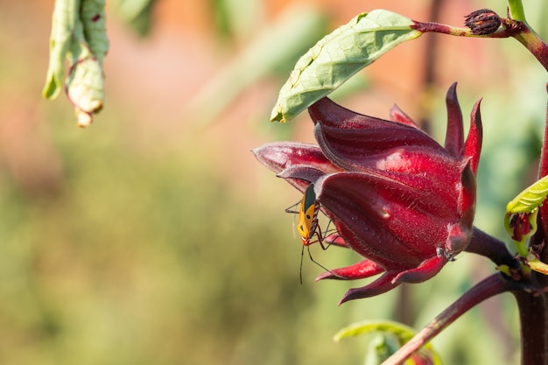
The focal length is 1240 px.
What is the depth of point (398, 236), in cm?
24.3
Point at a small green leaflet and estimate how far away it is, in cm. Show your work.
Location: (340, 59)
Endpoints: (270, 116), (400, 15)
Size in pixels = √((400 - 270)² + (116 - 15)²) = 165 px
True size ≈ 3.2 cm
Depth = focal length × true size / size in pixels = 1240 × 3.2 / 165 = 24.0 cm
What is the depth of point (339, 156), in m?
0.24
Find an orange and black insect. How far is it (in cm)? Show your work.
Location: (308, 224)
Endpoints: (301, 283), (308, 186)
Size in pixels = √((308 - 301)² + (283 - 186)²) = 97 px
True size ≈ 2.0 cm
Depth = focal length × true size / size in pixels = 1240 × 2.0 / 97 = 25.6 cm
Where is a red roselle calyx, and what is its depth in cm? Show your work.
Location: (387, 189)
Endpoints: (270, 143), (469, 238)
Size in pixels = √((469 - 270)² + (238 - 143)²) = 221 px
True size ≈ 4.4 cm
Depth = focal length × true size / size in pixels = 1240 × 4.4 / 221 = 24.7 cm
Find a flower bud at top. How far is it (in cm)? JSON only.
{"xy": [482, 22], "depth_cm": 23.5}
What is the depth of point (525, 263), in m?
0.25
